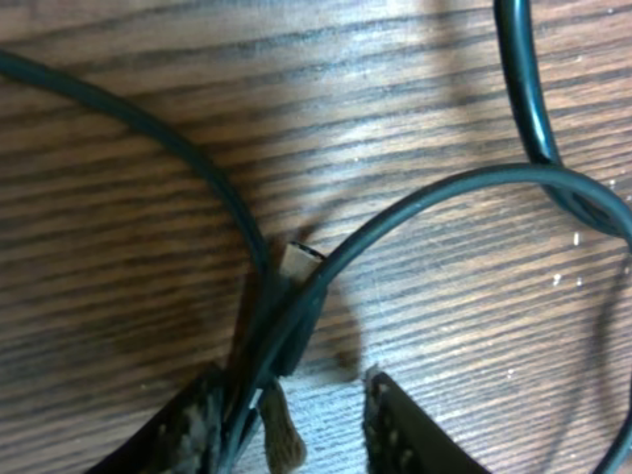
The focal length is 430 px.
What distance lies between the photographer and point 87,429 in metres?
0.092

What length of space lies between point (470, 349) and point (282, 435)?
51 millimetres

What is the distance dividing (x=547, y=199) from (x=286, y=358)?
0.223ft

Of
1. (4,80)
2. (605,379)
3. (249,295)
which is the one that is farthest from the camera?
(605,379)

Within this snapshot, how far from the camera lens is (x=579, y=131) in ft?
0.307

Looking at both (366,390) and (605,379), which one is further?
(605,379)

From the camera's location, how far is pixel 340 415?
0.105 meters

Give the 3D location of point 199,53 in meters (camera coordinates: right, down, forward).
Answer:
(-0.020, -0.031, 0.072)

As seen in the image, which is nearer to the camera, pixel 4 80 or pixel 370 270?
pixel 4 80

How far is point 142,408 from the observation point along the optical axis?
0.093m

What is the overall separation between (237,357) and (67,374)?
35 mm

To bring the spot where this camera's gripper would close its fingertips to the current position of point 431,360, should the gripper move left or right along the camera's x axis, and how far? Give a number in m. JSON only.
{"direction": "right", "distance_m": 0.033}

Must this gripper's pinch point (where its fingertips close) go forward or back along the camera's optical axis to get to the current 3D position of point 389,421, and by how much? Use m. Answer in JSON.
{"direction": "back", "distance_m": 0.023}

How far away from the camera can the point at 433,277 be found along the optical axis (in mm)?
98

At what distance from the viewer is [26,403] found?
86 millimetres

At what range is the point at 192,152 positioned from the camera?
7.6cm

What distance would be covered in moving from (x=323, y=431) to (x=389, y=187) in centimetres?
6.2

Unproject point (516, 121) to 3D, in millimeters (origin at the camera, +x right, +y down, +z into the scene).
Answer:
(35, -20, 76)

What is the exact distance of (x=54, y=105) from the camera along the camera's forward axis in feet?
0.230

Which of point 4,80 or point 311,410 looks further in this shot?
point 311,410

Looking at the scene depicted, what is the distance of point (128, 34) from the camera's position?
0.069 meters

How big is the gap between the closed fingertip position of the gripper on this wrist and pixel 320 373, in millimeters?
8

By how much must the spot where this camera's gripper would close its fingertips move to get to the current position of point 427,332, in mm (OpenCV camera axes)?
(31, -11, 8)

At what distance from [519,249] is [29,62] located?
104 millimetres

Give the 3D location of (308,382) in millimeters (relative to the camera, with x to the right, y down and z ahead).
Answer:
(-2, 34, 100)

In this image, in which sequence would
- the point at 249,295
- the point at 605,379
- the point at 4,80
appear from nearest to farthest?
the point at 4,80 < the point at 249,295 < the point at 605,379
